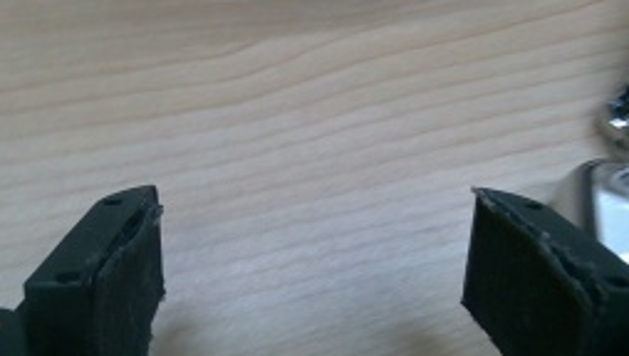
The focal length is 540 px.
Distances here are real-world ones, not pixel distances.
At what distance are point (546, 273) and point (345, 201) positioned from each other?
6.0 cm

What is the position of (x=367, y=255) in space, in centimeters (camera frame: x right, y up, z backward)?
(1.2, -1.8, -12.5)

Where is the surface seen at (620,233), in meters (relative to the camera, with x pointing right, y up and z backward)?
(0.063, -0.012, -0.117)

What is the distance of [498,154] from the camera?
5.75 inches

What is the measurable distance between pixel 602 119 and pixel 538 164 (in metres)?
0.025

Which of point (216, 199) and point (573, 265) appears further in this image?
point (216, 199)

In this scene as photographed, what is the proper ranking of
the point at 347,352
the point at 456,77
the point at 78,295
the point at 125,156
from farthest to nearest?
the point at 456,77 → the point at 125,156 → the point at 347,352 → the point at 78,295

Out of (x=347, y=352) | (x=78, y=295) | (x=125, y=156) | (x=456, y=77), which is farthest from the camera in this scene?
(x=456, y=77)

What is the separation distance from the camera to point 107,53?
153 millimetres

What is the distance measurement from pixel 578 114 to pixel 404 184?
0.058 metres

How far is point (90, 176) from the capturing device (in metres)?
0.129

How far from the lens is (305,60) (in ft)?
0.521

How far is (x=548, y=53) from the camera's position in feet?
0.561

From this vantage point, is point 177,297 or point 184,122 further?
point 184,122

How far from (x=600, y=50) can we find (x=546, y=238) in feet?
0.382

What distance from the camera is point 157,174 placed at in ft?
0.431

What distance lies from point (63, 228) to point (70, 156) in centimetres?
2.1

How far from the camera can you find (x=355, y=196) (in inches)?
5.26

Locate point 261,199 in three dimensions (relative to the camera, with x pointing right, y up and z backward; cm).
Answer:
(-1.3, -0.5, -13.1)

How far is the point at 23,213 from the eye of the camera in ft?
0.397

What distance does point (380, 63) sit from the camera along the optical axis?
6.35 inches

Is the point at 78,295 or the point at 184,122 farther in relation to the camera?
the point at 184,122

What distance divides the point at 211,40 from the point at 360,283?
0.281 ft
